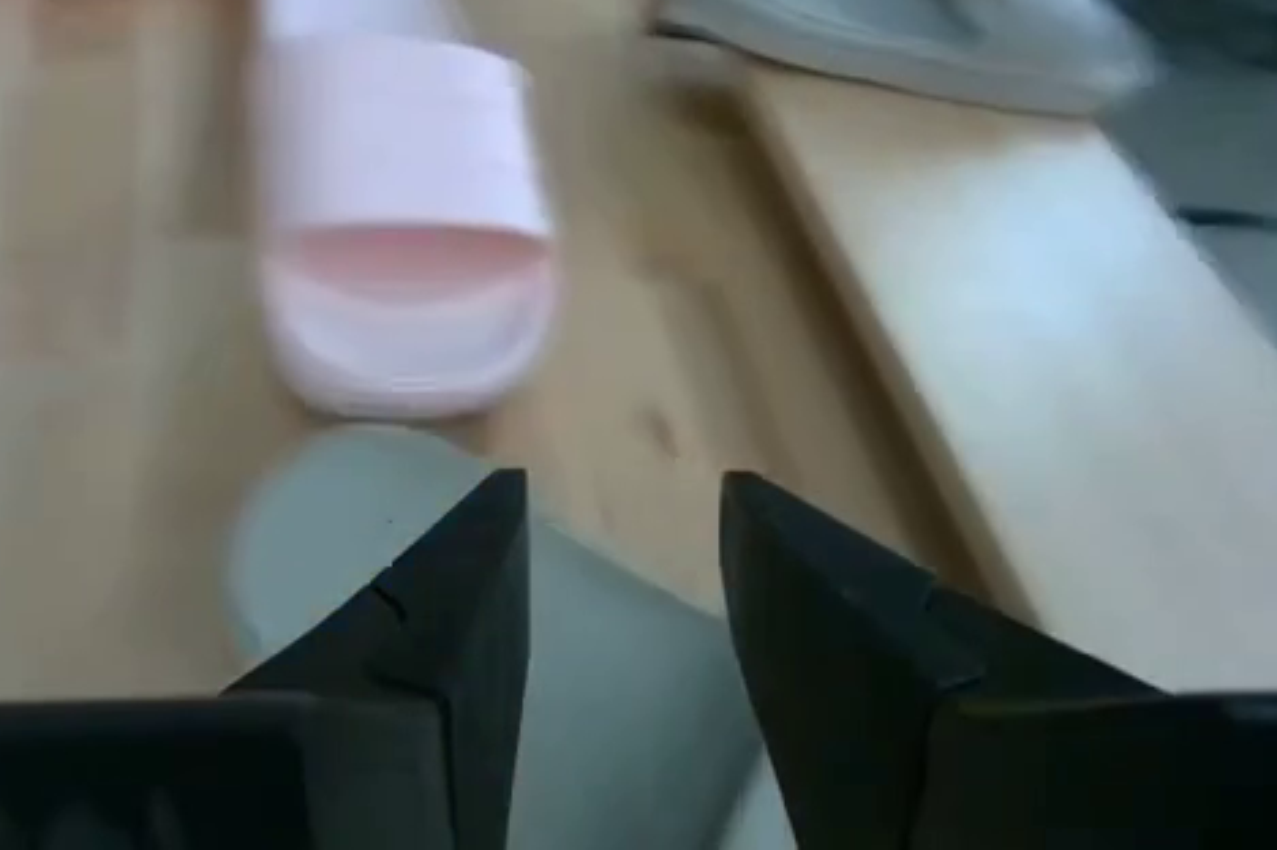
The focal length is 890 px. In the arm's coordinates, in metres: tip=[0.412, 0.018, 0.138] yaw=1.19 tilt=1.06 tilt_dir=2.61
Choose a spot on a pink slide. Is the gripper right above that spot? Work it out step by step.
Pink slide: pixel (407, 232)
Spot straight below the gripper: (457, 788)
Offset right in the picture ≈ -0.033 m
Offset up in the picture ≈ 0.146 m
Picture right, in the arm's axes = (cos(yaw), sin(yaw)) = (cos(1.19), sin(1.19)) = (0.372, 0.928)
Picture up, in the arm's axes = (-sin(yaw), cos(yaw)) = (-0.928, 0.372)
Move = offset right × picture right + offset up × picture up = -0.033 × (0.372, 0.928) + 0.146 × (-0.928, 0.372) = (-0.148, 0.024) m
Target = tip + move = (0.412, 0.018) + (-0.148, 0.024) = (0.264, 0.042) m
Length of the move = √((-0.148)² + 0.024²) = 0.150 m
Lined up (within 0.02 m)? 0.150 ≥ 0.02, so no
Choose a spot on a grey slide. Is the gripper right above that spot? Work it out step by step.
Grey slide: pixel (938, 6)
Spot straight below the gripper: (457, 788)
Offset right in the picture ≈ 0.183 m
Offset up in the picture ≈ 0.317 m
Picture right, in the arm's axes = (cos(yaw), sin(yaw)) = (cos(1.19), sin(1.19)) = (0.372, 0.928)
Picture up, in the arm's axes = (-sin(yaw), cos(yaw)) = (-0.928, 0.372)
Move = offset right × picture right + offset up × picture up = 0.183 × (0.372, 0.928) + 0.317 × (-0.928, 0.372) = (-0.226, 0.288) m
Target = tip + move = (0.412, 0.018) + (-0.226, 0.288) = (0.186, 0.306) m
Length of the move = √((-0.226)² + 0.288²) = 0.366 m
Lined up (within 0.02 m)? 0.366 ≥ 0.02, so no
